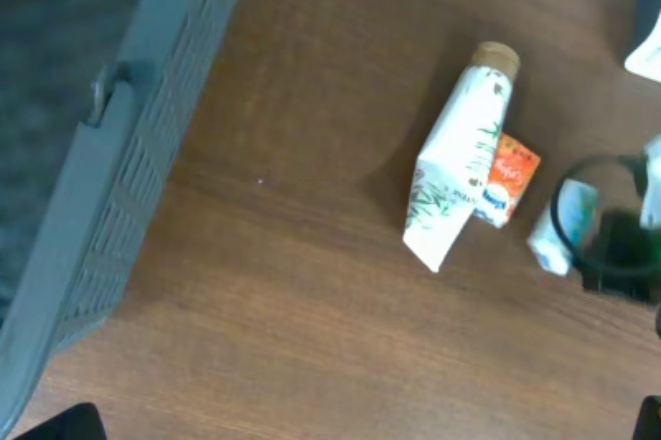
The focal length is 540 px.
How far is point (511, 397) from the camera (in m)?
0.493
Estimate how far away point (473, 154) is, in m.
0.476
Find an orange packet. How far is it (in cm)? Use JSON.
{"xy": [516, 160], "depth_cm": 49.7}
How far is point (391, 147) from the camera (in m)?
0.501
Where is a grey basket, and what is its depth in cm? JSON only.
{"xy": [7, 159], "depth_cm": 41.9}
